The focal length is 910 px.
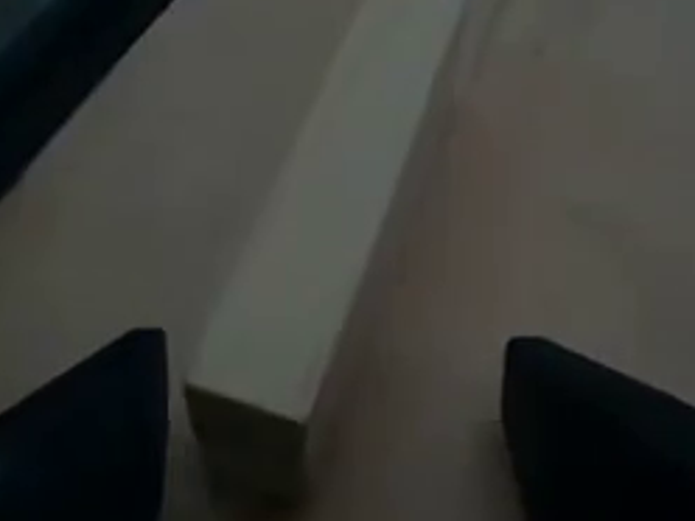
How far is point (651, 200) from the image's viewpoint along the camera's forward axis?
0.139m

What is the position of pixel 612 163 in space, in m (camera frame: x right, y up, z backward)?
(0.040, 0.015, -0.143)

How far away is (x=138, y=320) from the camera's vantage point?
0.124 m

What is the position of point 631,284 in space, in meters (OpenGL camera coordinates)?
(0.039, -0.003, -0.130)

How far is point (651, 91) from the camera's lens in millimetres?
153

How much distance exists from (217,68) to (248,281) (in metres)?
0.065

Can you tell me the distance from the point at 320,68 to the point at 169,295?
2.02 inches

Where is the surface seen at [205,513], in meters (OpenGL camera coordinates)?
(-0.017, -0.030, -0.108)

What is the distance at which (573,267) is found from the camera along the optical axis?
13.1 cm

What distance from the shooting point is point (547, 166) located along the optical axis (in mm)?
142

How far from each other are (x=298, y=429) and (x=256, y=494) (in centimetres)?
2.1

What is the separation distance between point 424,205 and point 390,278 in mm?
14

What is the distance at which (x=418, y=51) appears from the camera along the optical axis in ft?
0.392

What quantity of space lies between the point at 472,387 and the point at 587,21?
0.255 feet

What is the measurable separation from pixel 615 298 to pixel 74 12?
0.104 meters

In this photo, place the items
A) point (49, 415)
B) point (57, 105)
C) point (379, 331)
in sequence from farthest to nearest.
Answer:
point (57, 105) → point (379, 331) → point (49, 415)

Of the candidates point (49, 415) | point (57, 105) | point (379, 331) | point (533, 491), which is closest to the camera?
point (49, 415)

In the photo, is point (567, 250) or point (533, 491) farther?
point (567, 250)

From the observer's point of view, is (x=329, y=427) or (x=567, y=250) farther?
(x=567, y=250)

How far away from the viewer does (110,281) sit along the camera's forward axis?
12.7cm

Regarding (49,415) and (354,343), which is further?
(354,343)

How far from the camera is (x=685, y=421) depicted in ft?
0.278

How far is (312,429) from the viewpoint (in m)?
0.097
